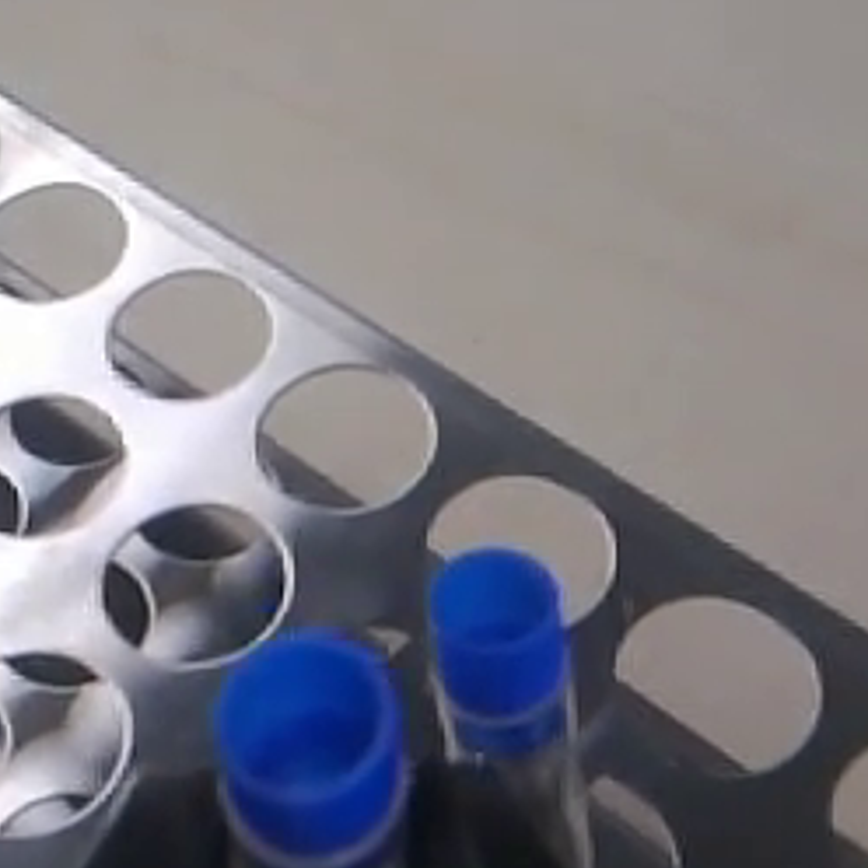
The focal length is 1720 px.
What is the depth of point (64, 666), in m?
0.194
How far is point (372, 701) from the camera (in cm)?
10.7
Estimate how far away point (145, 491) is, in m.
0.203
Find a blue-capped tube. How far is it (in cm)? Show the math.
Position in the image: (491, 603)
Edges: (448, 728), (573, 713)
Apparent span = √((573 - 448)² + (728 - 713)²) = 126 px
Physical span ≈ 1.1 cm
Depth = focal length × physical span / apparent span = 1720 × 1.1 / 126 = 15.0 cm
